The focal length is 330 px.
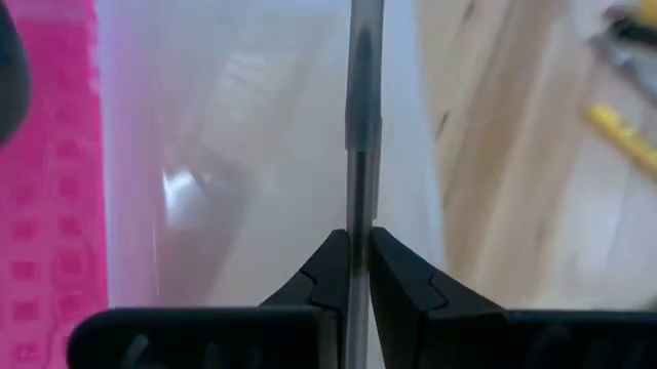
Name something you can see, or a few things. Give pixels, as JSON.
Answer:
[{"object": "thin grey pen", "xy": [361, 122]}]

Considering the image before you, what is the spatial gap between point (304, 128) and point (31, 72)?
12.1cm

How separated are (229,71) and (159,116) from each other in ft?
0.132

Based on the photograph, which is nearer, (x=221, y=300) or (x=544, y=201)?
(x=221, y=300)

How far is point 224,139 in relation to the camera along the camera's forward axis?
16.3 centimetres

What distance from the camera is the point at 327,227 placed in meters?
0.172

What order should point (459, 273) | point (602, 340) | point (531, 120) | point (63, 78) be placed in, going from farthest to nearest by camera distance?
1. point (531, 120)
2. point (459, 273)
3. point (63, 78)
4. point (602, 340)

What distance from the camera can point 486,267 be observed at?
0.192 meters

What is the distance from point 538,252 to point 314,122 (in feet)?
0.513

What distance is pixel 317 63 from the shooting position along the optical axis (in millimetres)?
179

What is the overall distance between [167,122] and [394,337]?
0.459 feet

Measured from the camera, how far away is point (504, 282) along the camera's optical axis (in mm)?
194

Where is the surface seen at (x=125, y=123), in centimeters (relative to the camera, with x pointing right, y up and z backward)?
(-9.6, 3.0, -15.4)

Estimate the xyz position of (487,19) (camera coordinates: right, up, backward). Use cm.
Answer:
(10.0, 10.8, -21.1)

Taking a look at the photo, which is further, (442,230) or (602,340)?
(442,230)

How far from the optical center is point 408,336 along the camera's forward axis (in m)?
0.066

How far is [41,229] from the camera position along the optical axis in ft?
0.462

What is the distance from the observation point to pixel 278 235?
16.5 centimetres
